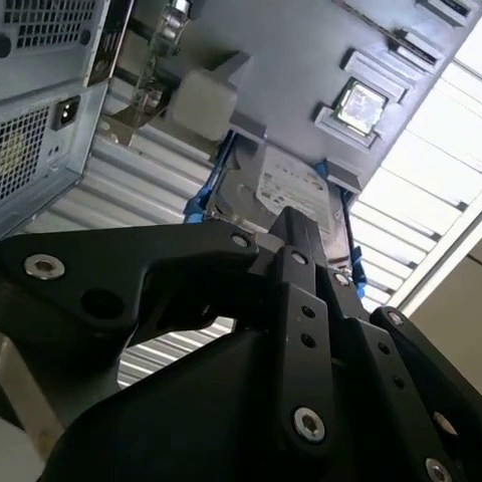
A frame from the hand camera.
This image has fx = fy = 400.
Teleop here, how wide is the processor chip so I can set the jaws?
approx. 1.4 inches
